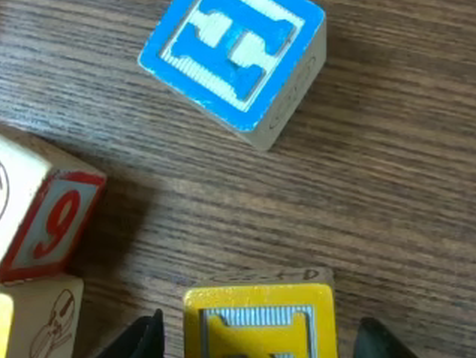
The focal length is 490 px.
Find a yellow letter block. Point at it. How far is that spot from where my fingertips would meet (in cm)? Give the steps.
Where the fingertips would meet: pixel (257, 340), depth ≈ 9.5 cm
Yellow letter block: pixel (258, 313), depth ≈ 8.2 cm
Forward = object depth - fingertip depth = 8.2 - 9.5 = -1.3 cm
Right of the fingertips ≈ 0.0 cm
Down from the fingertips ≈ -0.9 cm
Distance = √(forward² + right² + down²) = √((-1.3)² + 0.0² + (-0.9)²) = 1.6 cm
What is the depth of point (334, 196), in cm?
12.7
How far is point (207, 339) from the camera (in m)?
0.08
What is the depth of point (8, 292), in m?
0.10
